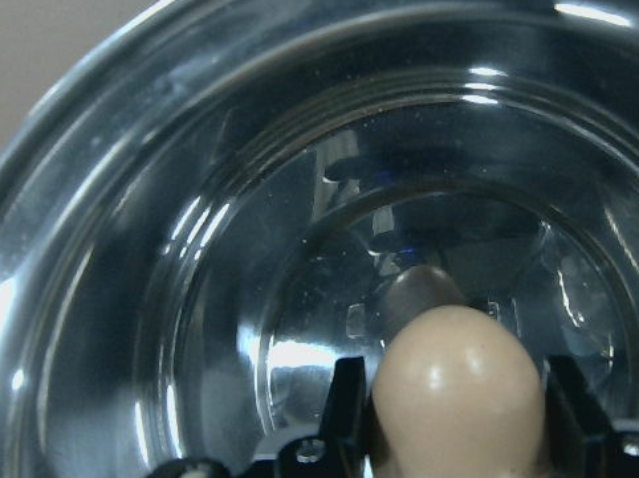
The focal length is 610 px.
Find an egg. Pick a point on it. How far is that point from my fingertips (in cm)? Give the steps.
Where the fingertips would meet: pixel (453, 396), depth ≈ 16.0 cm
Egg: pixel (459, 405), depth ≈ 13.2 cm
Forward = object depth − fingertip depth = 13.2 − 16.0 = -2.8 cm
Right of the fingertips ≈ -0.1 cm
Down from the fingertips ≈ -0.8 cm
Straight-line distance = √(forward² + right² + down²) = √((-2.8)² + (-0.1)² + (-0.8)²) = 2.9 cm
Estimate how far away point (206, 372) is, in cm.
20.3
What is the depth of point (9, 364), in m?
0.134
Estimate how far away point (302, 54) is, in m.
0.146
